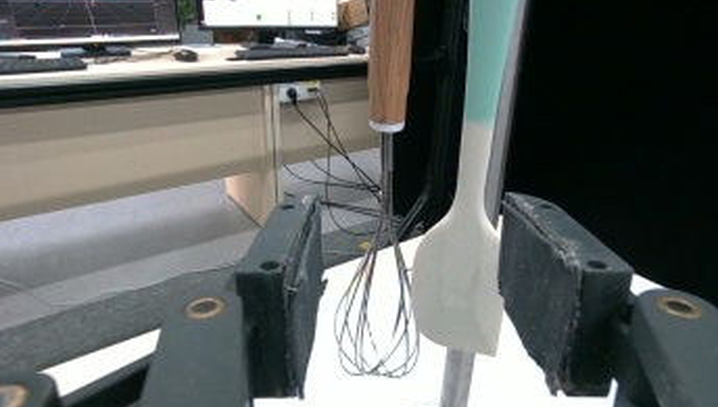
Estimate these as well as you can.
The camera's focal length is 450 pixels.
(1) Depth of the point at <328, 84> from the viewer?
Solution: 1.77 m
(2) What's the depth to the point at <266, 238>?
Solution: 0.08 m
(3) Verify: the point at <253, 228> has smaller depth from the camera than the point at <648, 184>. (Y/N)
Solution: N
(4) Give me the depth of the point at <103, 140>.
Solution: 1.43 m
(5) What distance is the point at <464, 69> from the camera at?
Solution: 1.46 m
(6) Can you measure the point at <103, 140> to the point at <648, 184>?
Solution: 1.58 m
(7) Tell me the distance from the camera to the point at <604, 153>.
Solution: 1.23 m
